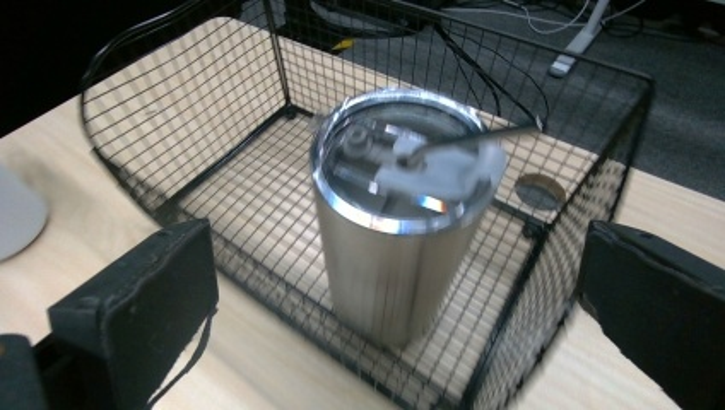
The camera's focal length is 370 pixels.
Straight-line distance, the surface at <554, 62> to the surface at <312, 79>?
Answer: 142.4 cm.
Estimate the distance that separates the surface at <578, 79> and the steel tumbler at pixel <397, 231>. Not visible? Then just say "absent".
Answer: 166.4 cm.
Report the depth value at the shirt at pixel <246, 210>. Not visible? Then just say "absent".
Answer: absent
